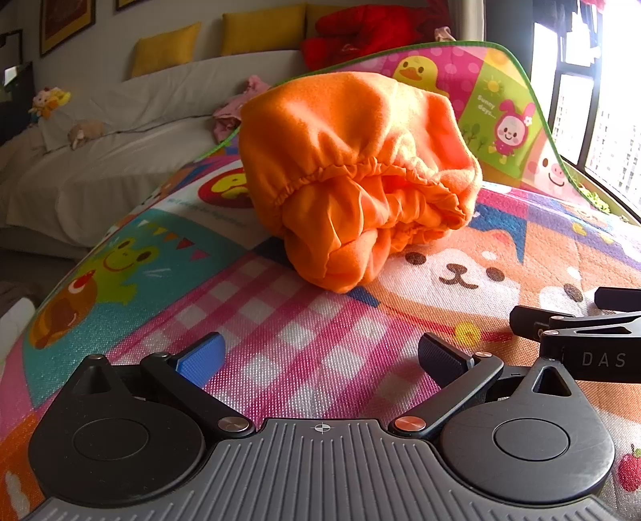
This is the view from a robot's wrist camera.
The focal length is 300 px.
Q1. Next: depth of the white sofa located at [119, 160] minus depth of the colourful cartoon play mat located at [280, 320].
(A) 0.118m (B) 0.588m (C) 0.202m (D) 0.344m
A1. B

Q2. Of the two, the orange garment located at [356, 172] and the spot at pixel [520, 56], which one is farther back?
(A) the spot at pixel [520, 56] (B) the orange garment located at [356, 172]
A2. A

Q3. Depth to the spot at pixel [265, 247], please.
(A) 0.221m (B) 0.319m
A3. A

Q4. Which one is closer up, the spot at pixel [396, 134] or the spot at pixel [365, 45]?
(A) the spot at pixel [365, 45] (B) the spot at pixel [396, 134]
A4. B

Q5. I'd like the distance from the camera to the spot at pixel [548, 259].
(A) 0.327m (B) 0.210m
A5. B

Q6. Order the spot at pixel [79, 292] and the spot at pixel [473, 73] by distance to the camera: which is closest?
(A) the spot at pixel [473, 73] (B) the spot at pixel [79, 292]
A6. B

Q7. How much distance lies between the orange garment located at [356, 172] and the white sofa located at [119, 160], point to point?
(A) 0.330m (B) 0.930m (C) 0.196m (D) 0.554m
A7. B

